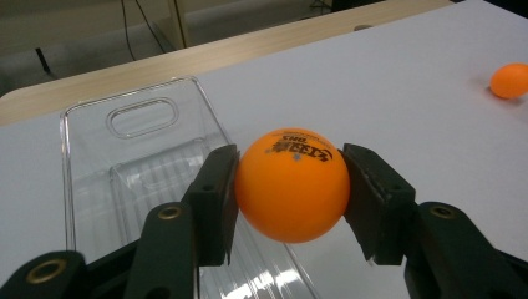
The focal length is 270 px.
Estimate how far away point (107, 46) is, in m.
1.583
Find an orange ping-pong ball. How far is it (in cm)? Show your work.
Pixel: (508, 84)
Edge pixels: (508, 65), (508, 99)
Size in the image = 99 - 65 = 34 px
True size ≈ 3.9 cm
Distance = focal length · true size / size in the image = 270 · 3.9 / 34 = 31.0 cm
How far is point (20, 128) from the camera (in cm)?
28.1
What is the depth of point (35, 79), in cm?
144.7
